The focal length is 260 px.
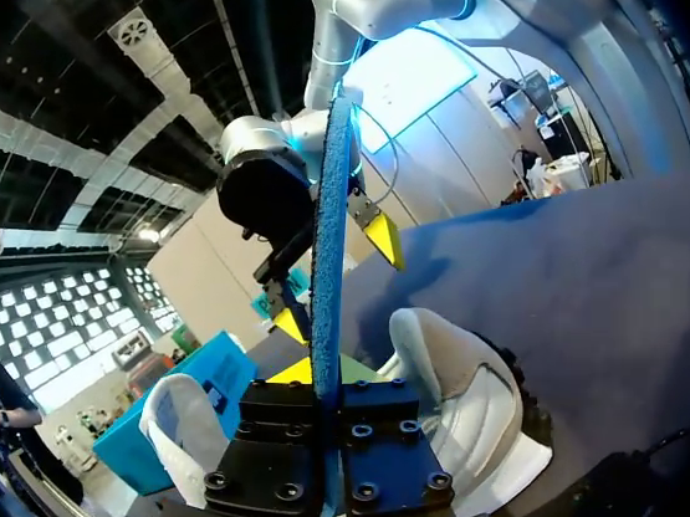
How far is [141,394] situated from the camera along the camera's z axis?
2224 millimetres

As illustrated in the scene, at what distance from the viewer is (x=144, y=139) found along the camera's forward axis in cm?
413.4

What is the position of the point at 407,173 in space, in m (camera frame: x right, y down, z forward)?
(0.546, -0.735, 2.159)

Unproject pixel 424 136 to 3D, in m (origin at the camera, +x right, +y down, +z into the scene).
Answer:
(0.743, -1.116, 2.153)

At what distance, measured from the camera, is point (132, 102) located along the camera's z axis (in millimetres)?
3359

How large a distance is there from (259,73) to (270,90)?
0.594 metres

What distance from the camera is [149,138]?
4230mm

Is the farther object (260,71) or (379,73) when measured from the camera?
(260,71)

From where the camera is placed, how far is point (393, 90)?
1.581 m

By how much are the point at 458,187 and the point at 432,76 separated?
1.086 m

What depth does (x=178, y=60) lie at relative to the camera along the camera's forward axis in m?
3.173

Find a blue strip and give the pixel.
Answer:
(330, 250)

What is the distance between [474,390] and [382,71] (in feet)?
6.702

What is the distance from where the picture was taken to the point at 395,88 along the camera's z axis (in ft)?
5.161

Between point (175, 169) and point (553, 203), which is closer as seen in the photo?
point (553, 203)

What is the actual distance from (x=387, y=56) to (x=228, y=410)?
6.994 ft

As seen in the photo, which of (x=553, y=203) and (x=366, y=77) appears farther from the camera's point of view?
(x=366, y=77)

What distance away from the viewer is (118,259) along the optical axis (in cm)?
581.5
